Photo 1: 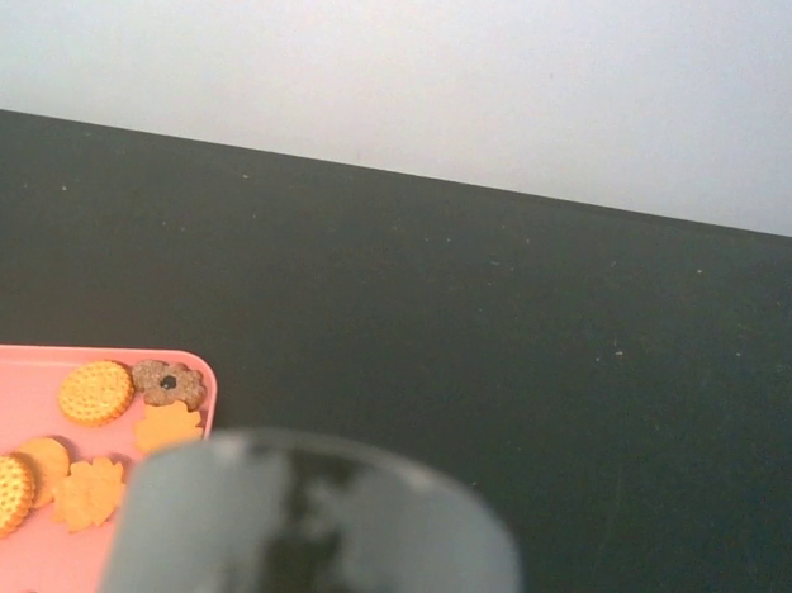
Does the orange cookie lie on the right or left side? left
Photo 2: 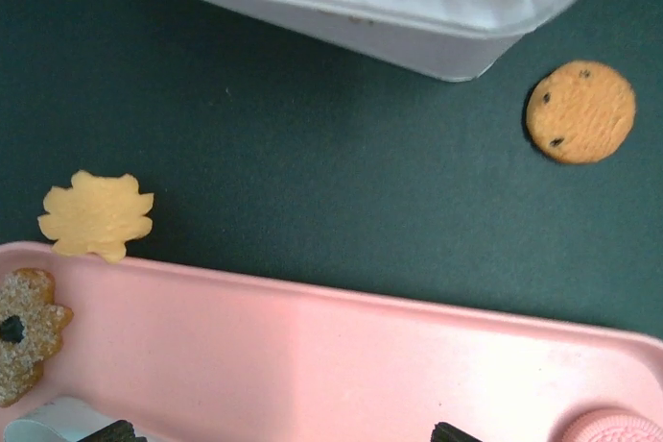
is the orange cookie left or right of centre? right
